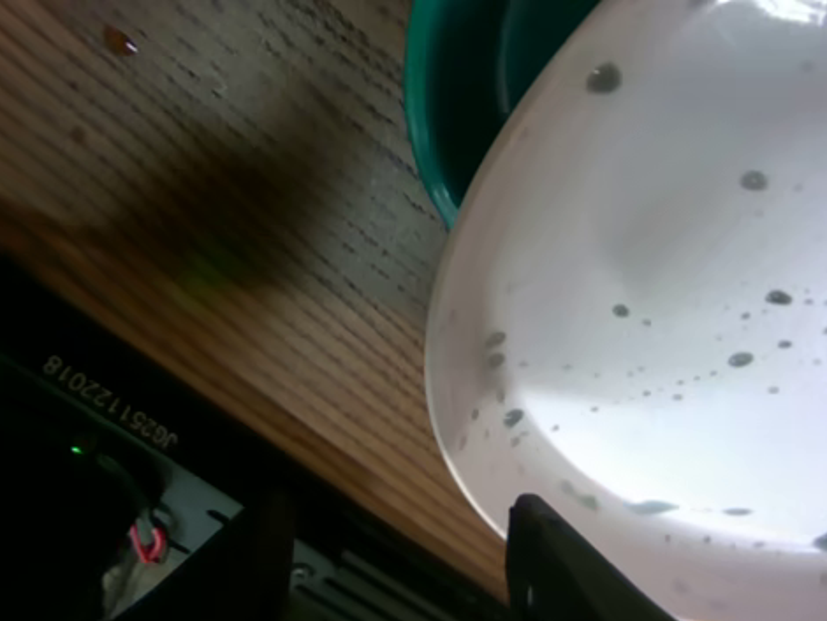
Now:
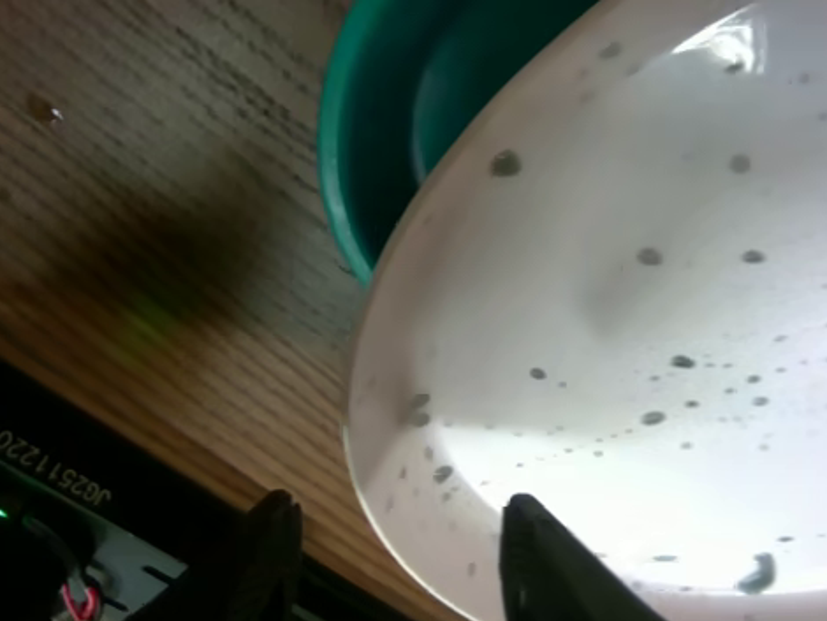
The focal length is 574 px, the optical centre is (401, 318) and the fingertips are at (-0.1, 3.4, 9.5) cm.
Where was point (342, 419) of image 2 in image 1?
[416, 359]
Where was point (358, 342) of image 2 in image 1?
[438, 272]
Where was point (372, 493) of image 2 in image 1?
[446, 430]
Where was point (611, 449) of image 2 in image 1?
[693, 392]
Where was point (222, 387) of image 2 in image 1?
[286, 334]
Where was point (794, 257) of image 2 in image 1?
out of view
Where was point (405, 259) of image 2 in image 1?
[498, 180]
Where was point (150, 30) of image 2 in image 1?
out of view
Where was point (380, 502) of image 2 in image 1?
[455, 440]
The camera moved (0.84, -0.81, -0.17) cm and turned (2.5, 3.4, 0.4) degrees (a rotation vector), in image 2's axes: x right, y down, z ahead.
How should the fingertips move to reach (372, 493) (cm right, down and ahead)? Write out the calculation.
Match in image 1: (446, 430)
Lens distortion: small
With the camera's turn undone = (446, 430) rotated by (-2.5, -3.4, -0.4) degrees = (413, 456)
Disparity in x = 413 - 372 = 41 px
Pixels from centre = 413 - 401 = 12 px
Depth = (focal length * move right - pixels from centre * move ahead) / disparity = (574 * 0.84 - 12 * (-0.17)) / 41 = (482.16 - (-2.04)) / 41 = 484.2 / 41 = 11.8 cm
Right of the camera = (x - centre x) * depth / focal length = (372 - 401) * 11.8 / 574 = -0.6 cm
Down from the camera = (y - centre y) * depth / focal length = (493 - 318) * 11.8 / 574 = 3.6 cm
Offset = (right, down, depth) - fingertips = (-0.6, 3.6, 11.8) - (-0.1, 3.4, 9.5) = (-0.5, 0.2, 2.3) cm
Would the fingertips close on that exact spot? no
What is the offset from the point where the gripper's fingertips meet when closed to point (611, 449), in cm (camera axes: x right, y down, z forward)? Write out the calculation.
Match in image 1: (693, 392)
Lens distortion: small
With the camera's turn undone = (693, 392) rotated by (-2.5, -3.4, -0.4) degrees = (654, 413)
Disparity in x = 654 - 611 = 43 px
Pixels from centre = 654 - 401 = 253 px
Depth = (focal length * move right - pixels from centre * move ahead) / disparity = (574 * 0.84 - 253 * (-0.17)) / 43 = (482.16 - (-43.01)) / 43 = 525.17 / 43 = 12.2 cm
Right of the camera = (x - centre x) * depth / focal length = (611 - 401) * 12.2 / 574 = 4.5 cm
Down from the camera = (y - centre y) * depth / focal length = (449 - 318) * 12.2 / 574 = 2.8 cm
Offset = (right, down, depth) - fingertips = (4.5, 2.8, 12.2) - (-0.1, 3.4, 9.5) = (4.6, -0.6, 2.7) cm
Would the fingertips close on that exact spot? no
